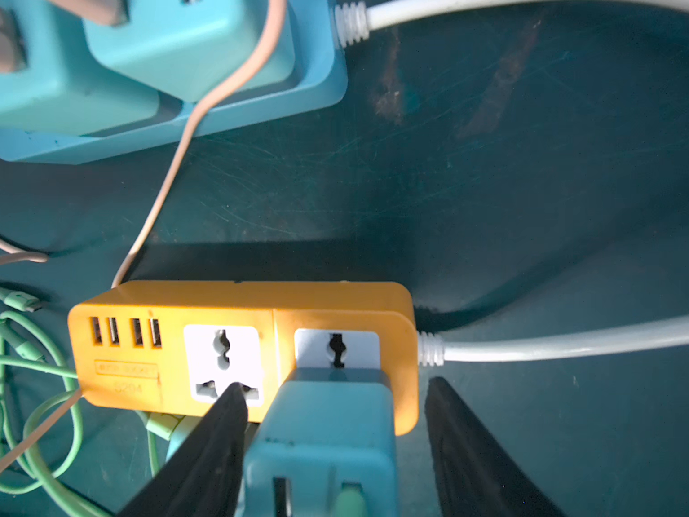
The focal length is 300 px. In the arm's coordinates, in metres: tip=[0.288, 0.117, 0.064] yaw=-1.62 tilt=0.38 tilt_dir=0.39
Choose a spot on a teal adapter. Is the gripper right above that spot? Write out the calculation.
Teal adapter: at (64, 95)
Going straight down, the gripper lands at: (331, 404)
Error right in the picture: about -0.068 m
Error up in the picture: about 0.086 m
Picture right, in the arm's axes = (cos(yaw), sin(yaw)) = (cos(-1.62), sin(-1.62)) = (-0.049, -0.999)
Picture up, in the arm's axes = (-sin(yaw), cos(yaw)) = (0.999, -0.049)
Move = error right * picture right + error up * picture up = -0.068 * (-0.049, -0.999) + 0.086 * (0.999, -0.049) = (0.089, 0.064) m
Target = tip + move = (0.288, 0.117) + (0.089, 0.064) = (0.377, 0.181) m
Distance to move = sqrt(0.089^2 + 0.064^2) = 0.110 m
Lined up (within 0.02 m)? 0.110 >= 0.02, so no
